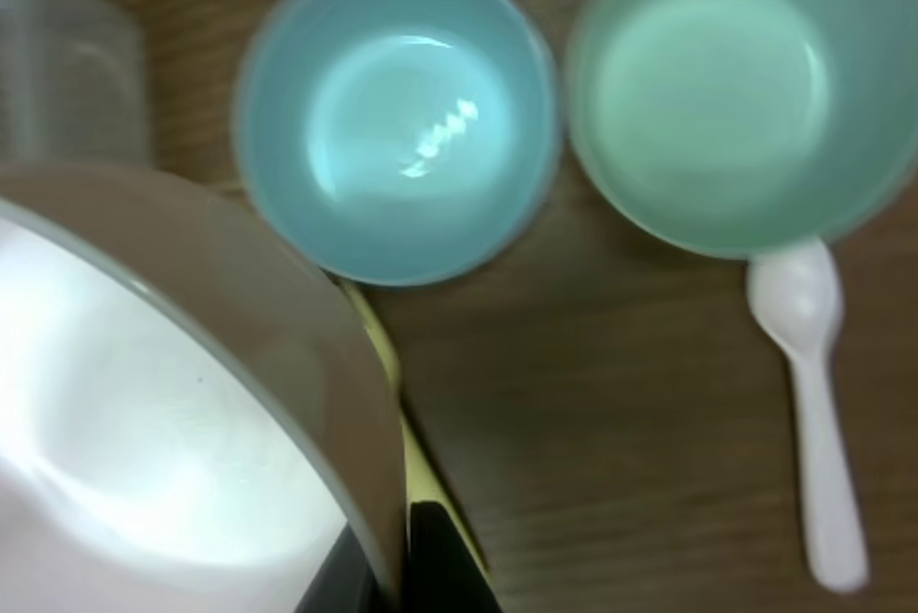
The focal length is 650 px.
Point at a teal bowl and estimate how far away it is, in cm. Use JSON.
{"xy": [395, 120], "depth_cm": 27.7}
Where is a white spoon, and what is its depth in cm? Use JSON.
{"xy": [792, 278], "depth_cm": 25.1}
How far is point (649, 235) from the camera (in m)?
0.268
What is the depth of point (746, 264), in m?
0.263
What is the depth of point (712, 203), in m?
0.262
